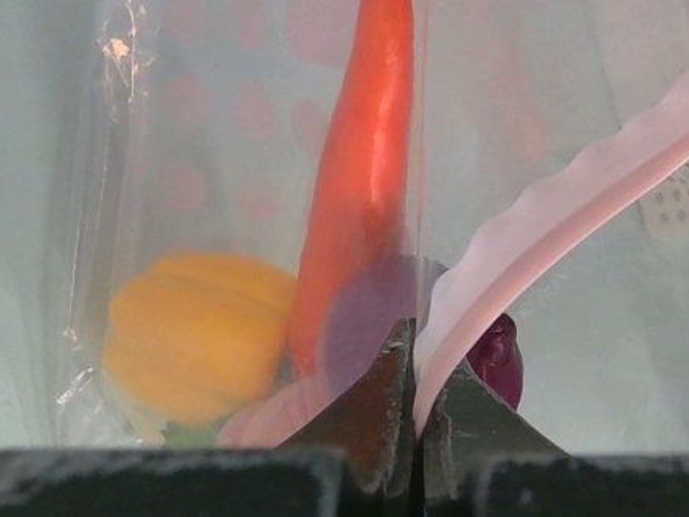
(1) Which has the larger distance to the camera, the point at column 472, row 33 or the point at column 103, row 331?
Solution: The point at column 472, row 33 is the farther one.
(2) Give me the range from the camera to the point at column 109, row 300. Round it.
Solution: 34 cm, roughly.
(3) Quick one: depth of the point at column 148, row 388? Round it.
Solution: The camera is 34 cm from the point at column 148, row 388.
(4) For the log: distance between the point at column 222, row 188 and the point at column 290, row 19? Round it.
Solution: The distance is about 10 cm.
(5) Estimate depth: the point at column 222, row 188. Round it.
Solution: The camera is 36 cm from the point at column 222, row 188.
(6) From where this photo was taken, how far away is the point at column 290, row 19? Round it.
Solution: Estimated at 38 cm.
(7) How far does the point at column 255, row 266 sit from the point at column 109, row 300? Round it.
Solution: The distance is about 7 cm.
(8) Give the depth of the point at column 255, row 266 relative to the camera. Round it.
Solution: The camera is 36 cm from the point at column 255, row 266.
